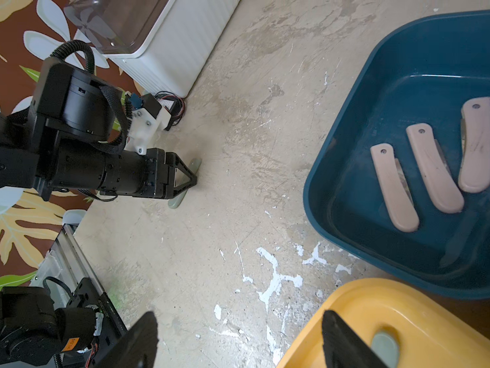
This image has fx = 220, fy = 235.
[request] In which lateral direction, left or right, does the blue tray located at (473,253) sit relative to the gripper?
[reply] Right, judging by the image.
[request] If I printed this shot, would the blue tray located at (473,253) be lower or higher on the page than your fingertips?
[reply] In the shot, the blue tray located at (473,253) appears higher than the fingertips.
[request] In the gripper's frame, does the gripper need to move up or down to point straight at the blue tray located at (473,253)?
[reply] Move the gripper down.
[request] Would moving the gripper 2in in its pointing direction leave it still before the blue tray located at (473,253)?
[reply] yes
